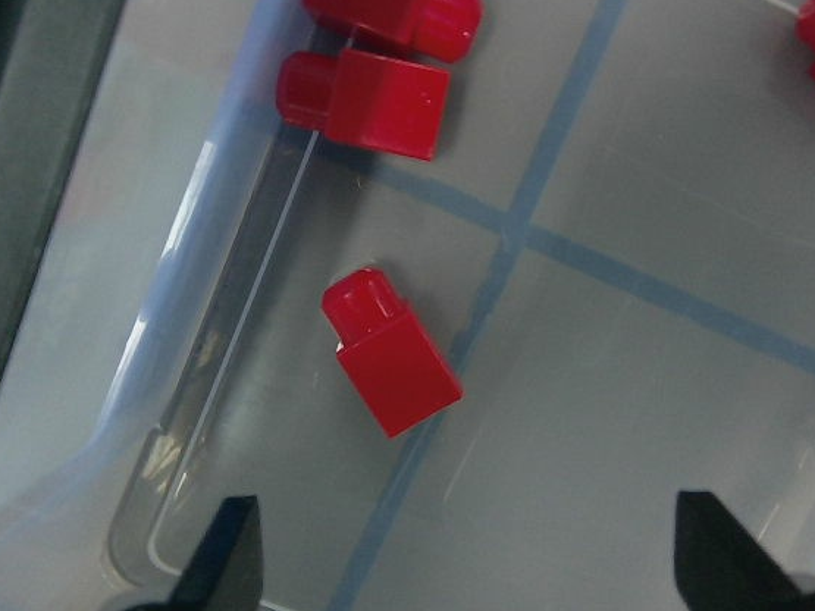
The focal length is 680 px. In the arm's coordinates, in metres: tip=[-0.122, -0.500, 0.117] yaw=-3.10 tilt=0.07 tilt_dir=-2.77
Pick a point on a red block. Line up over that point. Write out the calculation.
Red block: pixel (388, 356)
Where the gripper would land: (433, 407)
Offset right in the image ≈ -0.015 m
Offset up in the image ≈ 0.019 m
Image right, in the arm's axes = (cos(yaw), sin(yaw)) = (cos(-3.10), sin(-3.10)) = (-0.999, -0.042)
Image up, in the arm's axes = (-sin(yaw), cos(yaw)) = (0.042, -0.999)
Move = offset right × image right + offset up × image up = -0.015 × (-0.999, -0.042) + 0.019 × (0.042, -0.999) = (0.016, -0.018) m
New position = tip + move = (-0.122, -0.500) + (0.016, -0.018) = (-0.106, -0.518) m
Distance to move = √(0.016² + (-0.018)²) = 0.024 m
Lined up to begin with (within 0.02 m)? 0.024 ≥ 0.02, so no
